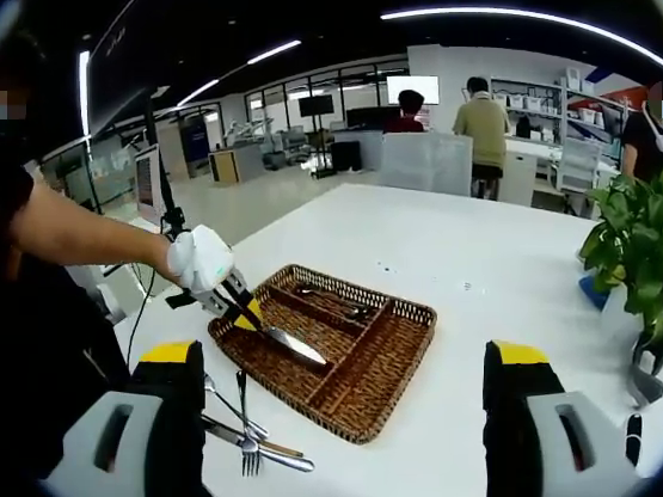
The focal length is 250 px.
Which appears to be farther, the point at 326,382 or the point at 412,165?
the point at 412,165

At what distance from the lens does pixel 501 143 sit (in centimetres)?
165.1

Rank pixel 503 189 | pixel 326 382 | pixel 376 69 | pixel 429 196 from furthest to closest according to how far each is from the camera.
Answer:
1. pixel 376 69
2. pixel 503 189
3. pixel 429 196
4. pixel 326 382

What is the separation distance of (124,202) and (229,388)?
255.59 inches

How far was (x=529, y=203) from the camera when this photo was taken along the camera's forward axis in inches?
80.31

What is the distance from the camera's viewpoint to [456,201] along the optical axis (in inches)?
35.85

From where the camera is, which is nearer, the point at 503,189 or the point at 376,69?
the point at 503,189

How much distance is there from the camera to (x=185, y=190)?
531.3cm

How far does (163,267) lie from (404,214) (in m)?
0.77

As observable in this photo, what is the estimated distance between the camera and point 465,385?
0.31m

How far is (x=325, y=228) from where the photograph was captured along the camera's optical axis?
0.84 metres

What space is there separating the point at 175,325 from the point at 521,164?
2874 mm

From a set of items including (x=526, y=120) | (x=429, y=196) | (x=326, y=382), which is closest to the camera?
(x=326, y=382)

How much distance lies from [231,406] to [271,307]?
24.0 centimetres

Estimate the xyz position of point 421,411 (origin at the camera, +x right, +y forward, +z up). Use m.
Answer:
(0.126, 0.292, -0.238)

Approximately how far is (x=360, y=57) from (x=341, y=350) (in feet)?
19.73

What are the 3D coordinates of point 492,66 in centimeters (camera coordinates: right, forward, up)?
(294.0, 298.0, 330.2)

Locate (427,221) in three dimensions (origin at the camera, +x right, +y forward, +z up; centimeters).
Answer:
(31.7, 79.4, 8.8)

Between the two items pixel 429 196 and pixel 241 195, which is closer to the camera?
pixel 429 196

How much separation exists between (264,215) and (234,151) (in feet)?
7.40

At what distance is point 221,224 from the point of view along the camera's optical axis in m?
3.16

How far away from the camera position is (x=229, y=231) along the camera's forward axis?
2936 millimetres

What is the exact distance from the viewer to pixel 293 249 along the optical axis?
74.9 centimetres
